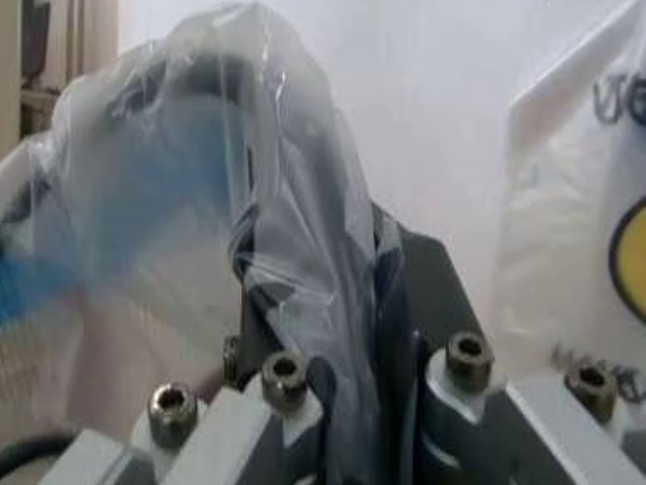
<question>What's the z-distance of the point at (203, 59) from the camera?</question>
<answer>The range from the camera to the point at (203, 59) is 14 centimeters.</answer>
<question>I'd like the distance from the camera to the point at (204, 156).</question>
<answer>From the lens, the point at (204, 156) is about 15 centimeters away.</answer>
<question>checking depth order, the point at (583, 0) or the point at (496, 424) nearer the camera?</question>
<answer>In the depth comparison of the point at (583, 0) and the point at (496, 424), the closer one is the point at (496, 424).</answer>
<question>What's the depth to the point at (525, 419)?</question>
<answer>Along the camera's viewing axis, the point at (525, 419) is 8 centimeters out.</answer>
